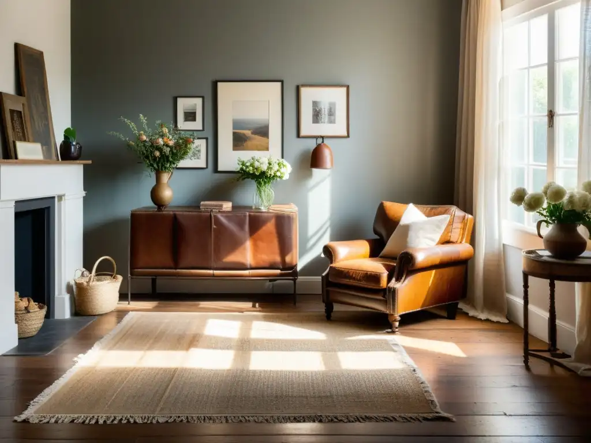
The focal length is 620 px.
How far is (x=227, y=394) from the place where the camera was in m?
3.27

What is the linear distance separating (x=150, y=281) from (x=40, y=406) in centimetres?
295

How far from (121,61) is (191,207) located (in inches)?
61.8

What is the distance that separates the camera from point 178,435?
2.79 m

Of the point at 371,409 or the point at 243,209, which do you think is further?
the point at 243,209

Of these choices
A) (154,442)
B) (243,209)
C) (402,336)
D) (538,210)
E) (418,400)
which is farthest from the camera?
(243,209)

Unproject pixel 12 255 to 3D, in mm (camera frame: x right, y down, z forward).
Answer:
(-1906, 231, 4156)

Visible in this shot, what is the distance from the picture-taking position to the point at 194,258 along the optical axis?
5.38 meters

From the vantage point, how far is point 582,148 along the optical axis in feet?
12.2

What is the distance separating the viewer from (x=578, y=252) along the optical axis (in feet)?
11.5

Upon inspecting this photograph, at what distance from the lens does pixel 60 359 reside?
3.90 meters

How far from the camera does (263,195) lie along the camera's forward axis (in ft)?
18.3

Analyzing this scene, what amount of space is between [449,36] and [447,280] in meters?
2.41

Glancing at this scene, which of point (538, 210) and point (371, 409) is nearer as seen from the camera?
point (371, 409)

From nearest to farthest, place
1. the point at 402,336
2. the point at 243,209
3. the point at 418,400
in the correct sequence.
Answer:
the point at 418,400 → the point at 402,336 → the point at 243,209

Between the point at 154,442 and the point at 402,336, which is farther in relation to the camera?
the point at 402,336

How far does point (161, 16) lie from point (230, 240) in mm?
2261

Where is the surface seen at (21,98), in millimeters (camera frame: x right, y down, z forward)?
(-2038, -912, 4594)

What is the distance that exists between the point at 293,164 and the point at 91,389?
3155mm

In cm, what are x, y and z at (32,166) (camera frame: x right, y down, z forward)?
(-191, -40, 447)

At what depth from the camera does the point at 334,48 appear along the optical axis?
19.2 feet

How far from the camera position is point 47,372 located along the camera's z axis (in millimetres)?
3617

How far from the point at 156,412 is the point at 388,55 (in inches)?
161
